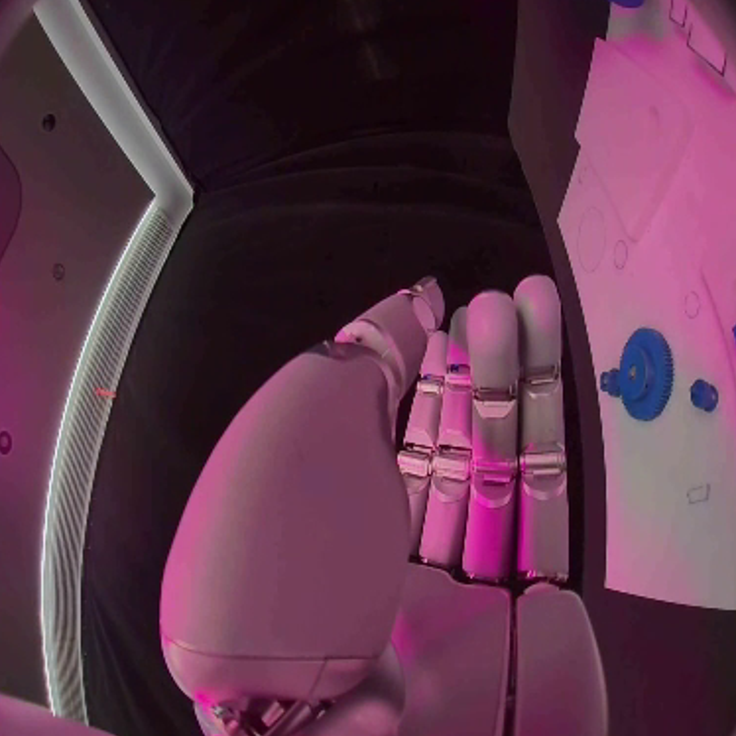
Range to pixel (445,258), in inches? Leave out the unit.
30

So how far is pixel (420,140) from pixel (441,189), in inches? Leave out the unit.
12

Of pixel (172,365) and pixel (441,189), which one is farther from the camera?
pixel (172,365)

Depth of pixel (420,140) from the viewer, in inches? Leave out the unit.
39

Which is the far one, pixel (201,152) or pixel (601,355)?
pixel (201,152)

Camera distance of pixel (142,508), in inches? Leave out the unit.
34

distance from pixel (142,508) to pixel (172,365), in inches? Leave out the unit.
21

